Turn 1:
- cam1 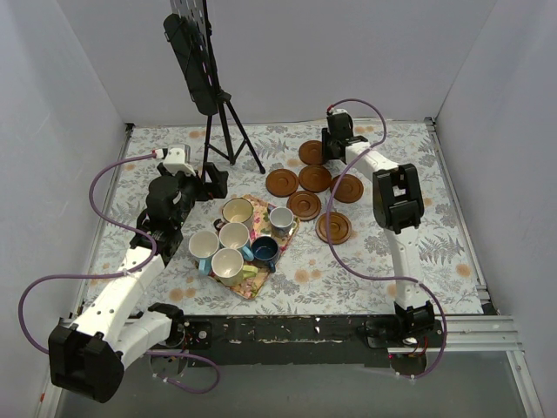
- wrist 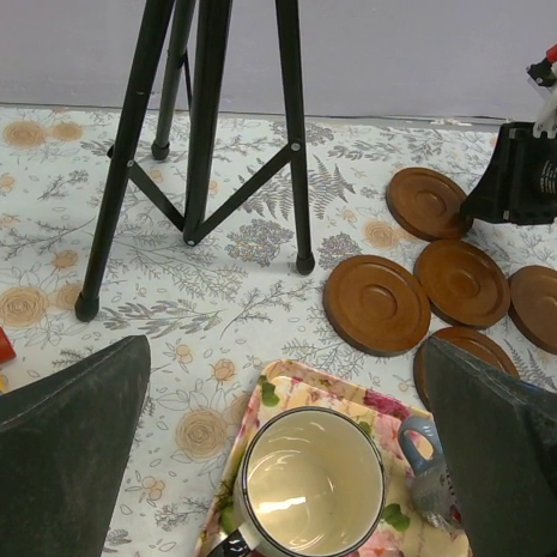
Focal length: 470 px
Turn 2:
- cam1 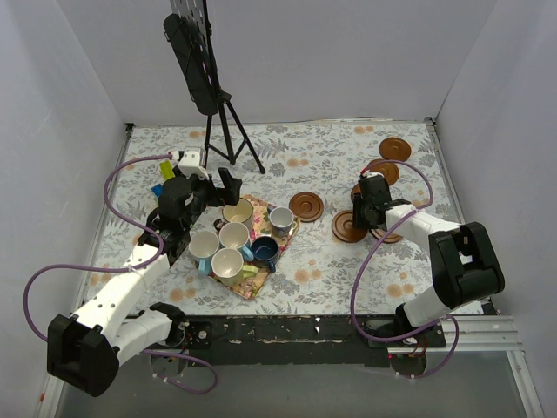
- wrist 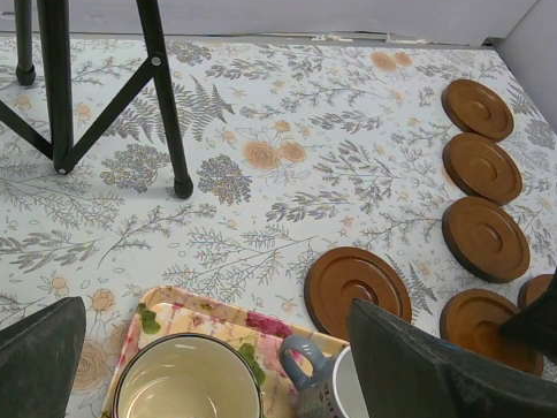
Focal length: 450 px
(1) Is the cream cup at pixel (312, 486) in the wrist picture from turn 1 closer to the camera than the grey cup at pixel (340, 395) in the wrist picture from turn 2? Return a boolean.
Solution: False
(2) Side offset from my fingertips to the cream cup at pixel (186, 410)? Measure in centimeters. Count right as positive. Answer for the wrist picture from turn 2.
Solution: -2.5
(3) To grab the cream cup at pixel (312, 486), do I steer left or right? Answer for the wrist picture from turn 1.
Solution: right
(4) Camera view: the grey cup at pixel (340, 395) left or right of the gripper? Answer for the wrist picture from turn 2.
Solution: right
